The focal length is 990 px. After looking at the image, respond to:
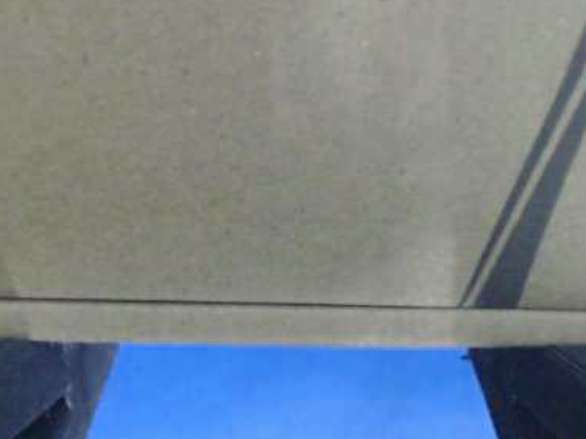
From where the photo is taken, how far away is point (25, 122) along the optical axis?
11.7 cm

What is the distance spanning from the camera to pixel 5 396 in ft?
0.382

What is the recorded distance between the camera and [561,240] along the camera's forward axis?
0.391 ft

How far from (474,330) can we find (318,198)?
0.085 ft

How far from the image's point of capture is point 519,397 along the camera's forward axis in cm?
13.5

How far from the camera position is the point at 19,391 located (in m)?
0.120

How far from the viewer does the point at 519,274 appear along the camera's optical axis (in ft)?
0.396

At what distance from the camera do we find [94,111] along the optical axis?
116 millimetres

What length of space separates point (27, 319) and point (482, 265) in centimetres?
5.8

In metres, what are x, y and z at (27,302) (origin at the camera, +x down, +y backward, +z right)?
(0.010, -0.125, -0.033)

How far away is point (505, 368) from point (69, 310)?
0.061m

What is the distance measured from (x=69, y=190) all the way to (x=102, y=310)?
1.6 centimetres

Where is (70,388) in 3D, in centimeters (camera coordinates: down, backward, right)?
(2.4, -14.0, -3.1)

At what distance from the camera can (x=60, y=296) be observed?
124mm

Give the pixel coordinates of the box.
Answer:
[300, 97]
